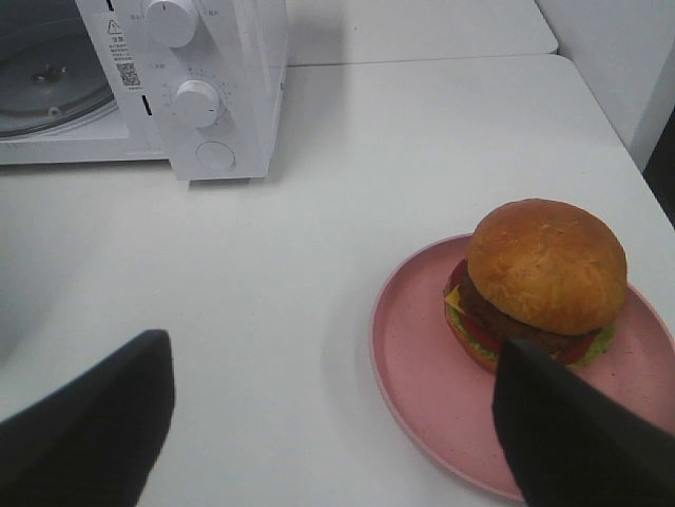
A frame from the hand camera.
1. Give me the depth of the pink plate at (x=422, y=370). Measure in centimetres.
approximately 36.8 centimetres
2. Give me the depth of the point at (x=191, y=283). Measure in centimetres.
approximately 44.9 centimetres
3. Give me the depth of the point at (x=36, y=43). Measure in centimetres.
approximately 65.8 centimetres
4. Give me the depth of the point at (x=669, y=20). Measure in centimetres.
approximately 47.1 centimetres
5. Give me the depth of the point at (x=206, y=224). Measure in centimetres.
approximately 50.1 centimetres
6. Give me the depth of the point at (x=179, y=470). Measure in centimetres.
approximately 34.1 centimetres
